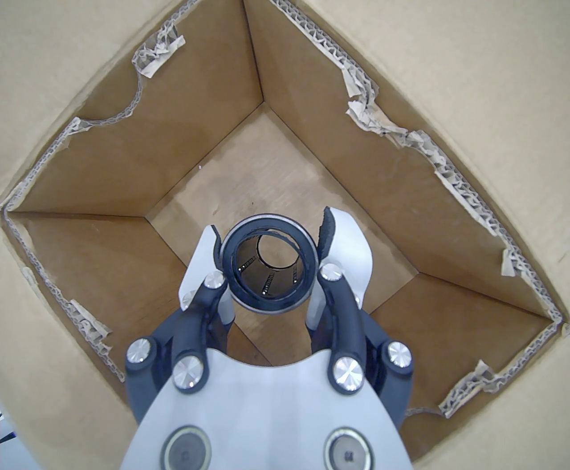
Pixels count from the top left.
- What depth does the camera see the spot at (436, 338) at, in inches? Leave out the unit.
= 6.4
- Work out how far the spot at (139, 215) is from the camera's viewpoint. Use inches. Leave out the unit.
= 10.4
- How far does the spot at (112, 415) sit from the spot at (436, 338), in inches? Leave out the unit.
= 9.3
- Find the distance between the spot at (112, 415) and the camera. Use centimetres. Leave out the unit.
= 11.8
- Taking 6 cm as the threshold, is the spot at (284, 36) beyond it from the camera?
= yes
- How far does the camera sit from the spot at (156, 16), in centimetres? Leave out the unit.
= 11.4
